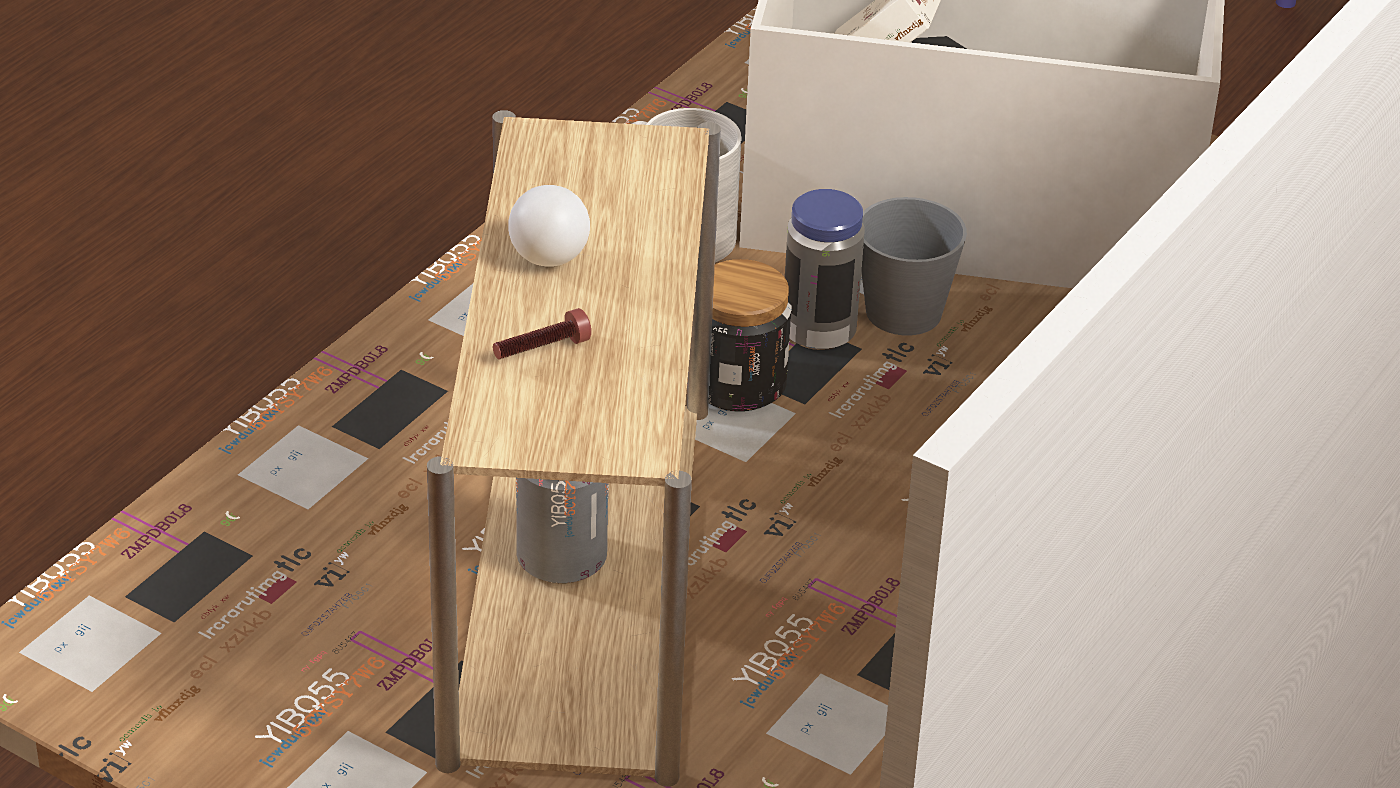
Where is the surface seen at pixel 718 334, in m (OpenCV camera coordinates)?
(0.015, -0.047, 2.389)

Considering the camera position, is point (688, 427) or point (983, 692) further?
point (688, 427)

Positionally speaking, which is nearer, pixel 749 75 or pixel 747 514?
pixel 747 514

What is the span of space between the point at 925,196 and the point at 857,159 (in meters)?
0.07

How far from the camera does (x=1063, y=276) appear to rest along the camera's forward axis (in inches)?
101.49

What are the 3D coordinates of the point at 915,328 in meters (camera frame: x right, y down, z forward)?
(0.178, -0.054, 2.520)

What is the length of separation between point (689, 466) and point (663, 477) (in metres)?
0.42

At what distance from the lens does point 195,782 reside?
6.906 feet

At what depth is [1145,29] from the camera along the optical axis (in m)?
2.71

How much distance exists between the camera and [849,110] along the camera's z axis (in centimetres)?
250.9

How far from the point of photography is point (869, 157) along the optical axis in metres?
2.54

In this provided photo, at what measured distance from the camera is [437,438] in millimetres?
2402

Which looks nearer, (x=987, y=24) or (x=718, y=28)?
(x=987, y=24)

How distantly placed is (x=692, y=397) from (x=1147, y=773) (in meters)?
0.56

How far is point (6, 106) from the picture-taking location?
398.3cm

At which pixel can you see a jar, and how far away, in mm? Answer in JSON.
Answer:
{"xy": [748, 335], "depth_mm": 2385}

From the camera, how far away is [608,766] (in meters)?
2.12

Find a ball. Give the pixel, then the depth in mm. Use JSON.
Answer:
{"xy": [549, 225], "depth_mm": 2085}

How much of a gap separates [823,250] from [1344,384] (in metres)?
0.50
